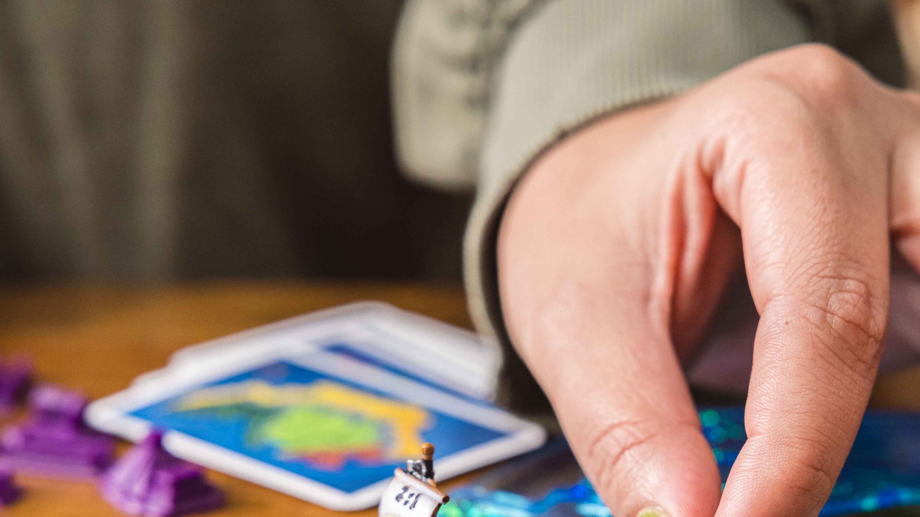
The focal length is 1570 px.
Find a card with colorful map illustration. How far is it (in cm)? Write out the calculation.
Location: (315, 425)
Opposite edges: (93, 410), (541, 440)
Span in the image = sqrt((541 - 93)^2 + (440 - 410)^2) = 449 px
True span: about 9.5 cm
Depth = focal length * true span / span in the image = 1570 * 9.5 / 449 = 33.2 cm
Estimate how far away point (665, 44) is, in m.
0.332
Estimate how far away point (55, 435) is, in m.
0.314
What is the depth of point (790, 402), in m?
0.238
